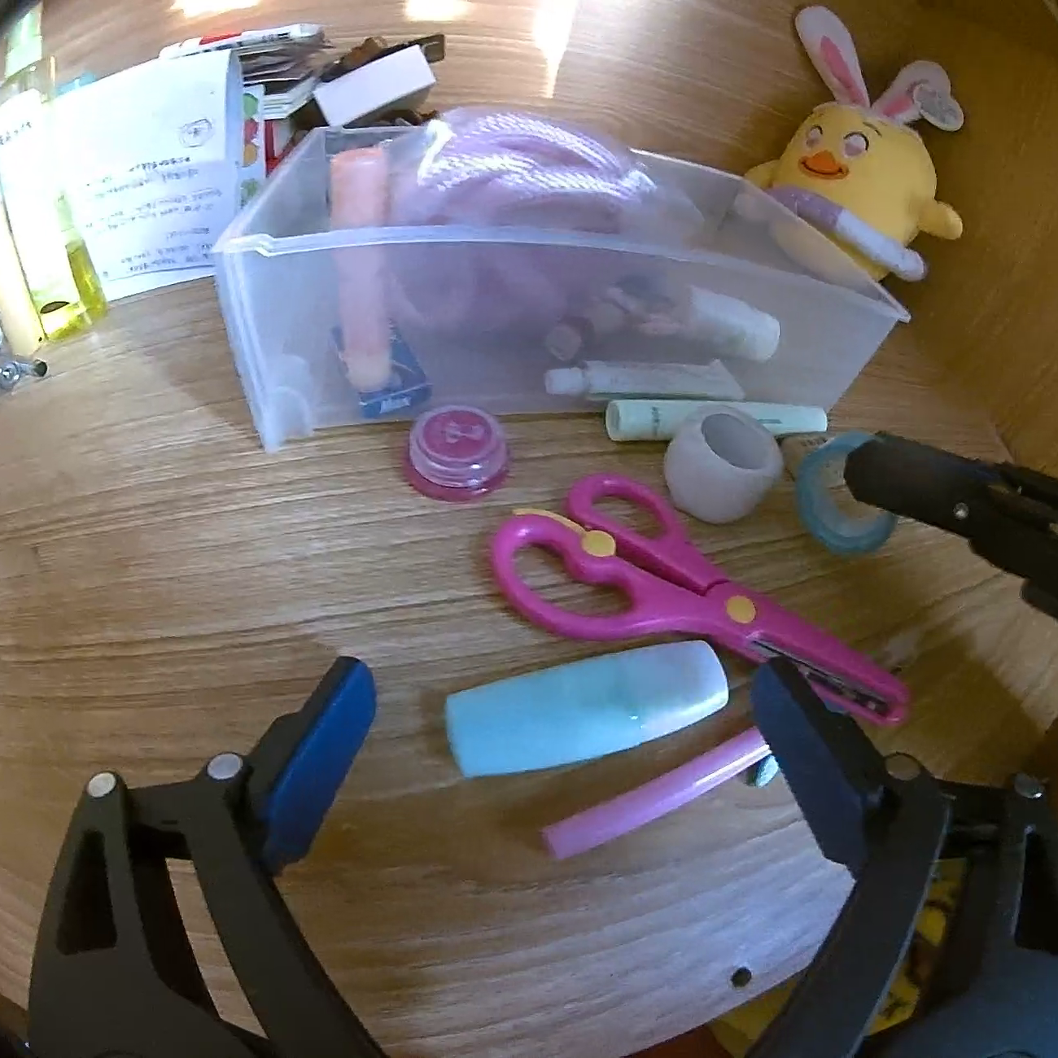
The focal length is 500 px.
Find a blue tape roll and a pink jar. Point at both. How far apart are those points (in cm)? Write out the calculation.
Blue tape roll: pixel (828, 509), depth ≈ 14.9 cm
Pink jar: pixel (455, 450), depth ≈ 14.9 cm
Offset in the image plane ≈ 12.2 cm
Depth offset = 14.9 − 14.9 = 0.0 cm
Total distance = √(offset in the image plane² + depth offset²) = √(12.2² + 0.0²) = 12.2 cm
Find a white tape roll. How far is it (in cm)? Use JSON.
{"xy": [723, 471], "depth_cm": 15.4}
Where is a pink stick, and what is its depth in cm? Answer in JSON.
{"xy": [655, 799], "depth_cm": 10.7}
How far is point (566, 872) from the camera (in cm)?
10.0
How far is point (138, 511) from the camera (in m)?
0.125
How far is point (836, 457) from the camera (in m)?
0.140
